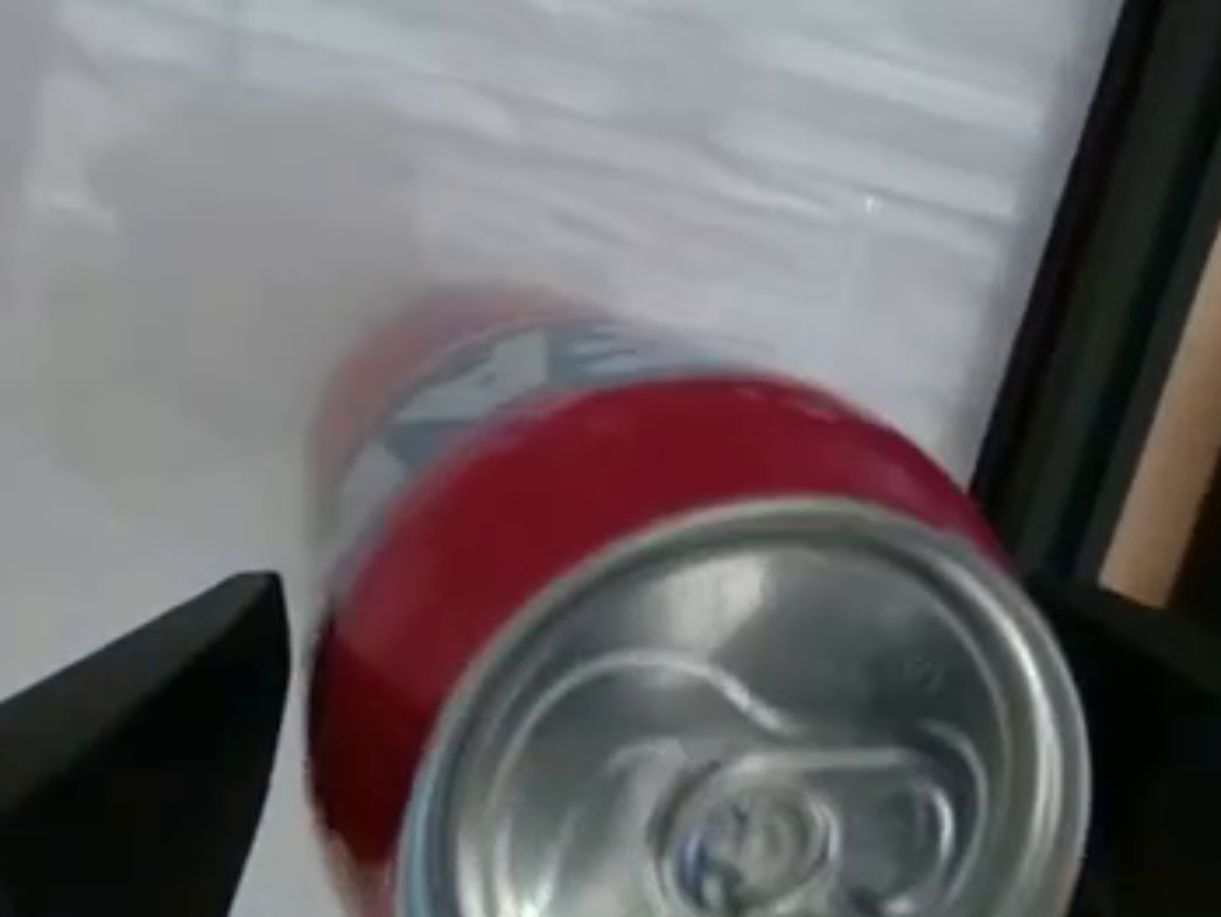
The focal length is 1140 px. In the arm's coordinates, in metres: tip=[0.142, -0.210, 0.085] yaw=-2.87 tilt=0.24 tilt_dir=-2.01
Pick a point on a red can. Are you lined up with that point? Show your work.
Red can: at (697, 750)
Going straight down, the gripper lands at: (659, 646)
Error right in the image: about -0.004 m
Error up in the image: about 0.002 m
Image right, in the arm's axes = (cos(yaw), sin(yaw)) = (cos(-2.87), sin(-2.87)) = (-0.963, -0.268)
Image up, in the arm's axes = (-sin(yaw), cos(yaw)) = (0.268, -0.963)
Move = error right * image right + error up * image up = -0.004 * (-0.963, -0.268) + 0.002 * (0.268, -0.963) = (0.004, -0.001) m
Target = tip + move = (0.142, -0.210) + (0.004, -0.001) = (0.146, -0.211) m
Length of the move = sqrt(0.004^2 + (-0.001)^2) = 0.004 m
Lined up (within 0.02 m)? 0.004 < 0.02, so yes
